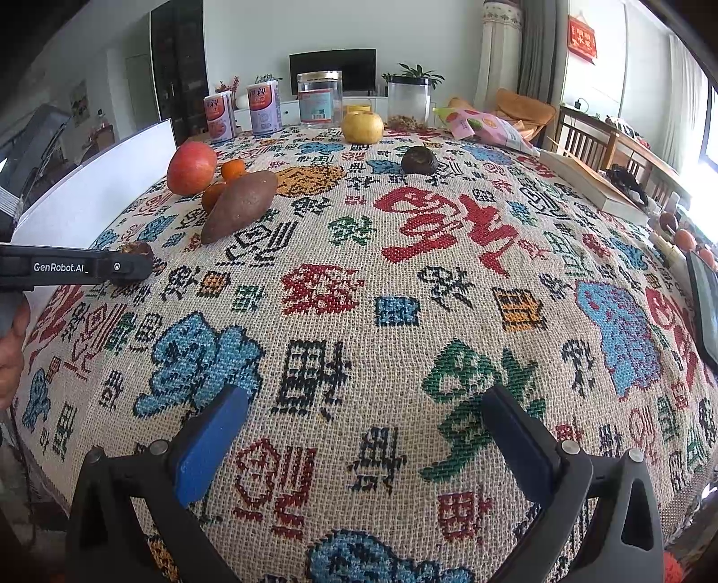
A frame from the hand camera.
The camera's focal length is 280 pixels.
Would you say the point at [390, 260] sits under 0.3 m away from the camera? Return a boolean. True
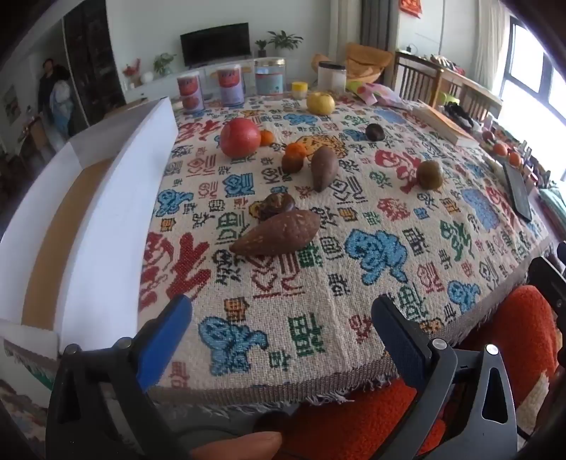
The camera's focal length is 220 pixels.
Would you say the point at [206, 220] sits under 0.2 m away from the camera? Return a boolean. False
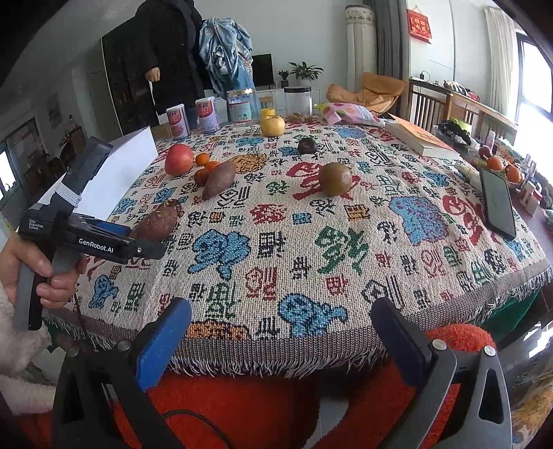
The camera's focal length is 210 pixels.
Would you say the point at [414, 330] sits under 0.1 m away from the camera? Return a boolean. True
